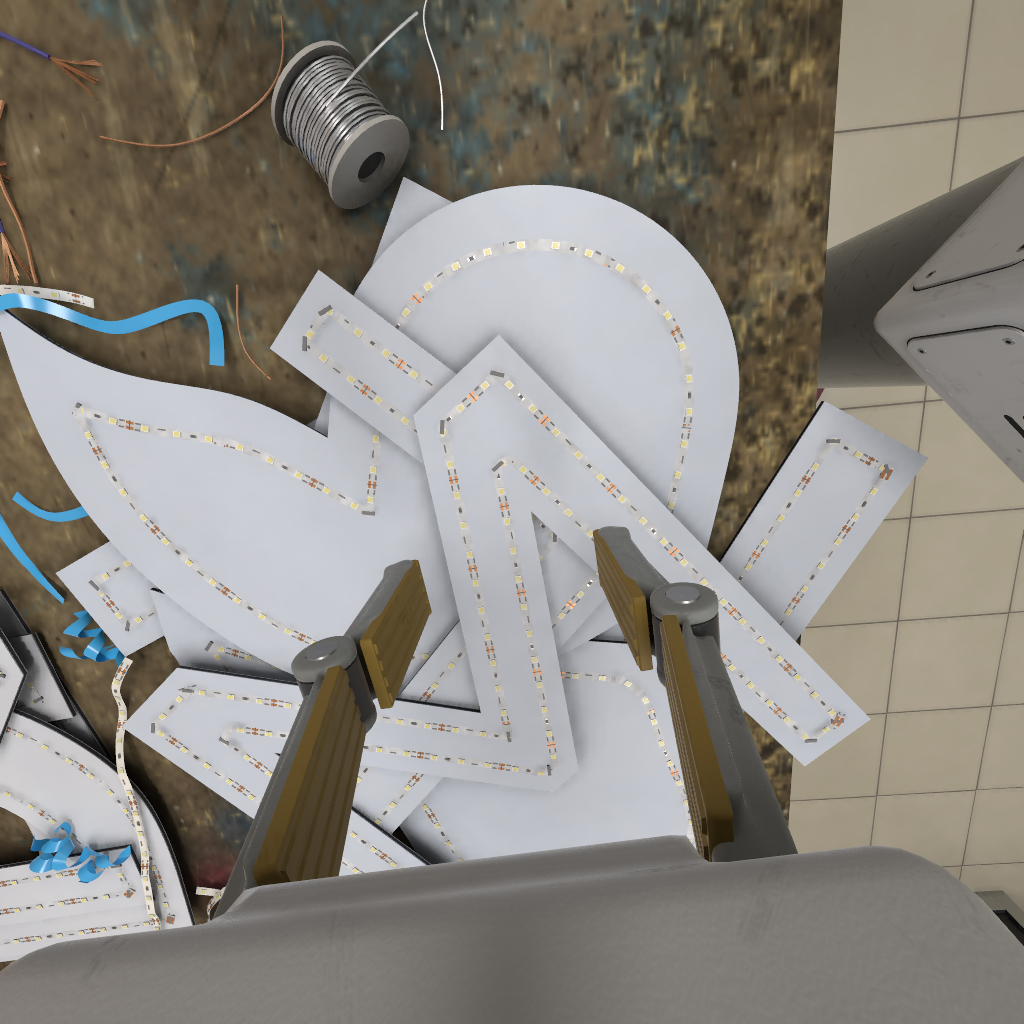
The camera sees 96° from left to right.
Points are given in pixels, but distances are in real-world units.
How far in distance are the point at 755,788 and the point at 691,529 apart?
0.647 ft

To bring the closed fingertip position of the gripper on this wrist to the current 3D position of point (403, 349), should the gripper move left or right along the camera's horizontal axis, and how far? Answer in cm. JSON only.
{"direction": "left", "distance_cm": 5.4}

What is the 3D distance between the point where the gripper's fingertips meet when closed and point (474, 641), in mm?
108

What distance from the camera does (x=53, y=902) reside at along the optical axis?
12.95 inches

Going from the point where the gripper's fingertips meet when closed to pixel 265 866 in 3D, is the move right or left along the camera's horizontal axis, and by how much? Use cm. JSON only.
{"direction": "left", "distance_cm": 3.7}

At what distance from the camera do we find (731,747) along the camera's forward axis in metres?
0.082

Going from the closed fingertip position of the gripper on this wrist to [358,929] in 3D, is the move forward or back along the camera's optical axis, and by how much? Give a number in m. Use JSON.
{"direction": "back", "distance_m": 0.127}

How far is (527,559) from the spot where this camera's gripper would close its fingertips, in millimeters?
85

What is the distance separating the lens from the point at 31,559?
0.286m

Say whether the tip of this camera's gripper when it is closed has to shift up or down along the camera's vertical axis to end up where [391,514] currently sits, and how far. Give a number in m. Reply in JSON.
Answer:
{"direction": "up", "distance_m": 0.028}

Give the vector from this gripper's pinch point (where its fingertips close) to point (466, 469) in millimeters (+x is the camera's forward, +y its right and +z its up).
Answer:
(73, -23, 52)

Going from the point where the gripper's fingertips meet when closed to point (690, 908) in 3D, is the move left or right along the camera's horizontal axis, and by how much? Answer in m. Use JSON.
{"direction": "right", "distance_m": 0.016}

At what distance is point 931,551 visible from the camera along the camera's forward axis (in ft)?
3.562

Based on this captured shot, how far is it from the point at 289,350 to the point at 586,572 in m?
0.196

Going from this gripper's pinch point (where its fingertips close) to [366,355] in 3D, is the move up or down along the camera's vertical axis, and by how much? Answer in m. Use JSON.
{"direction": "up", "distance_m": 0.109}

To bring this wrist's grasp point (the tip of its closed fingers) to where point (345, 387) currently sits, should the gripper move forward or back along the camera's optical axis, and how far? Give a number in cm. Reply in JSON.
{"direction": "forward", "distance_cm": 6.8}

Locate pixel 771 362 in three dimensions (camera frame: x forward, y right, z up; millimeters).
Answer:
(251, 141, 81)

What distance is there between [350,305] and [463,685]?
0.218 m

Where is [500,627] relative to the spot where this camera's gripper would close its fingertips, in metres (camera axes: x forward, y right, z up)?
(0.094, -0.006, -0.037)

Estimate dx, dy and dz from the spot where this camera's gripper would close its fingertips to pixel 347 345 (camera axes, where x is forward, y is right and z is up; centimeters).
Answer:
(6.3, -8.2, 11.4)
